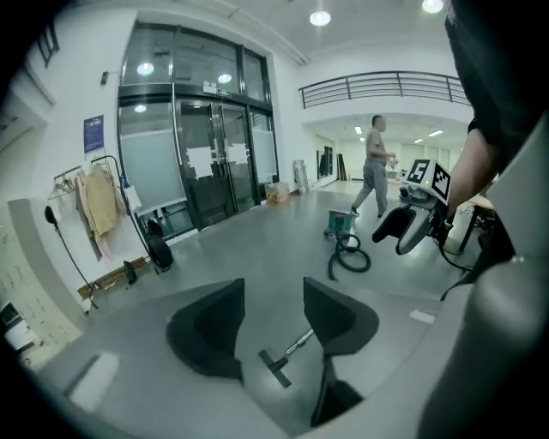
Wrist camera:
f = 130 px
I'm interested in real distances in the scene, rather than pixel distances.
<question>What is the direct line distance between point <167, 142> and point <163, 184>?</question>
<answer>70cm</answer>
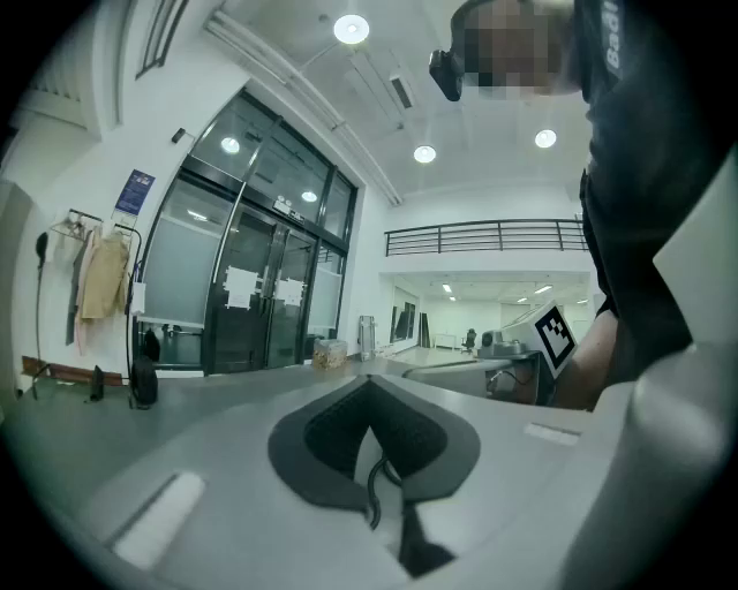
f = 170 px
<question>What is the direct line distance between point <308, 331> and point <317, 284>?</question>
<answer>99cm</answer>
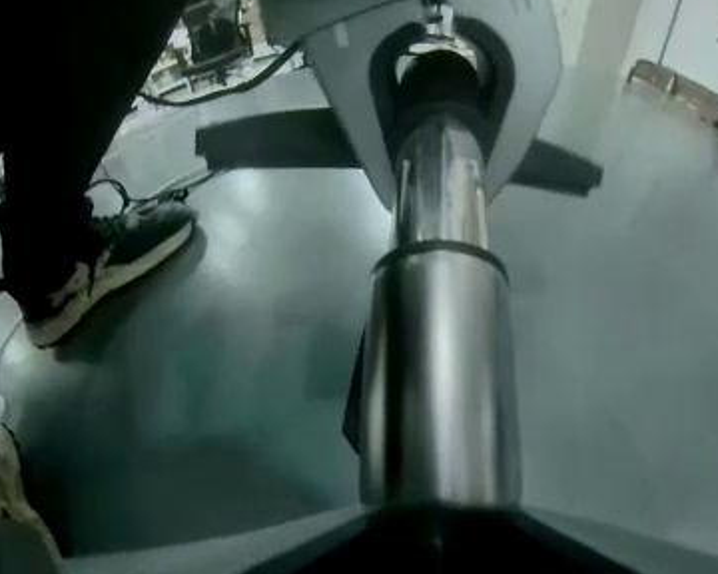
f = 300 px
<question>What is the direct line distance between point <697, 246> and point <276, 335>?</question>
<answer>55cm</answer>
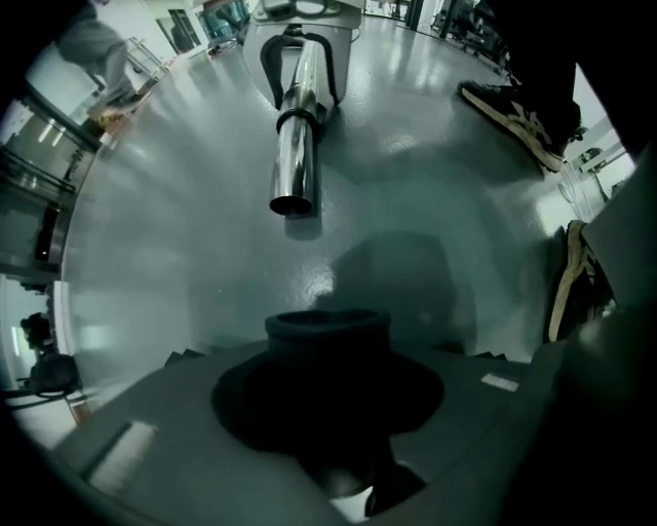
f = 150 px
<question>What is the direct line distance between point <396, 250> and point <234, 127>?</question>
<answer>28cm</answer>
